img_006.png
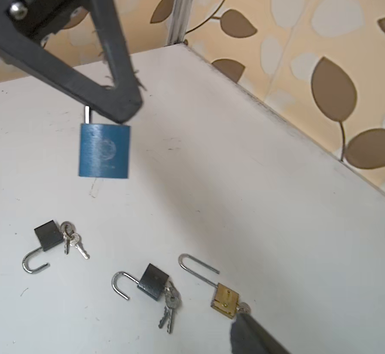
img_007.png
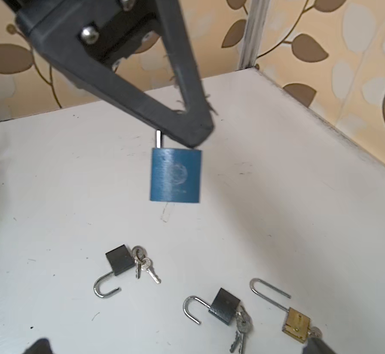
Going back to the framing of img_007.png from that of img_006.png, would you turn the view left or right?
left
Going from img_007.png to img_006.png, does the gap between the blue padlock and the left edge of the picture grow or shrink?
shrink
